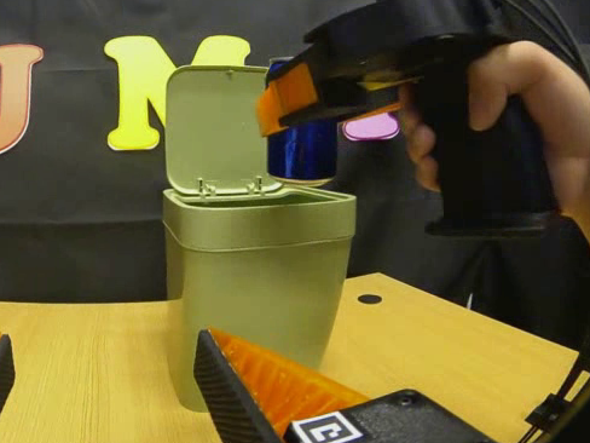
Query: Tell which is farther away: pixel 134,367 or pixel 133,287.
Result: That would be pixel 133,287.
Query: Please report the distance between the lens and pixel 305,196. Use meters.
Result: Somewhere near 0.502 m.
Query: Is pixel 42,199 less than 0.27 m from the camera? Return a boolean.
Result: false
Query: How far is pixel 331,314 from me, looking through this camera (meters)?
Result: Its depth is about 0.410 m.
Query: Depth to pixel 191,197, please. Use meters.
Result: That's 0.490 m.
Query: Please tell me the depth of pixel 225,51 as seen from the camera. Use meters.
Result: Approximately 0.824 m.
